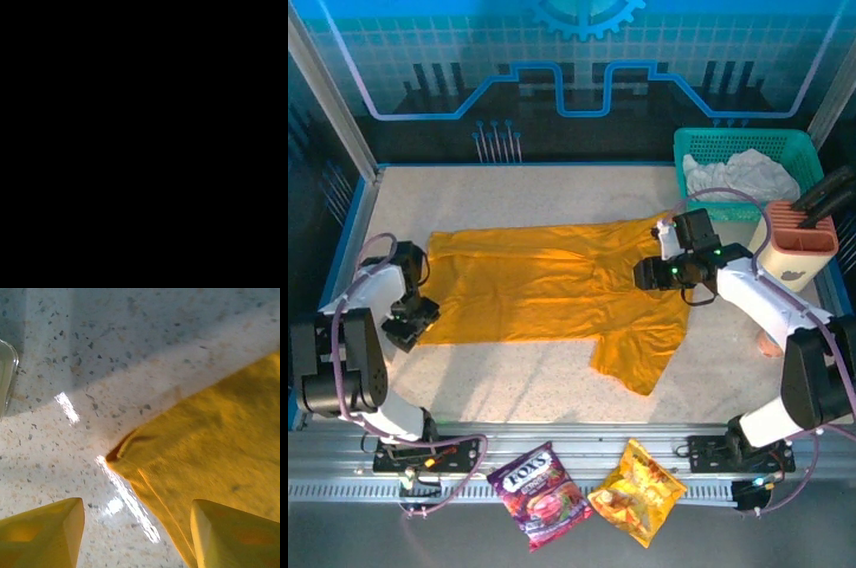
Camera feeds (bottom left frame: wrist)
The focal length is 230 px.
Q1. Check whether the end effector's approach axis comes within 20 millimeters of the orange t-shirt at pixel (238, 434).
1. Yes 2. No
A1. 2

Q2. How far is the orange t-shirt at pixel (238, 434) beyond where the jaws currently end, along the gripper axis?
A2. 22 millimeters

